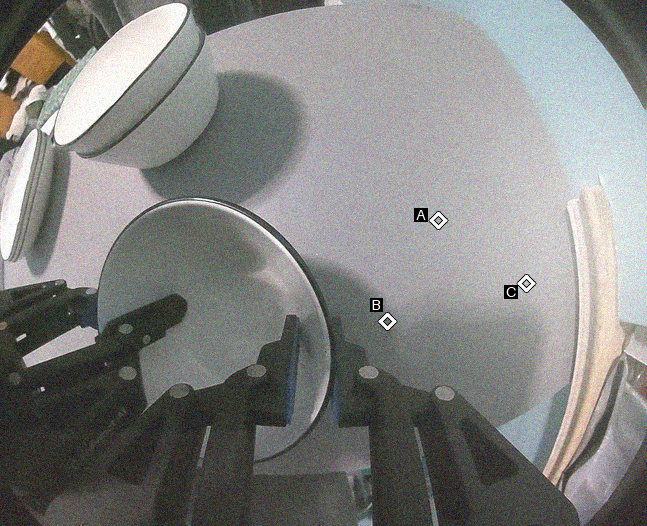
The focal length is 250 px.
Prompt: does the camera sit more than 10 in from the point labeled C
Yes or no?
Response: No

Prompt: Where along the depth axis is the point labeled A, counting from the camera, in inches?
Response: 5.5

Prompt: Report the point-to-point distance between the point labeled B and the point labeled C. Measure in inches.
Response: 4.5

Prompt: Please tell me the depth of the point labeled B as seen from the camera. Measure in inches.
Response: 5.5

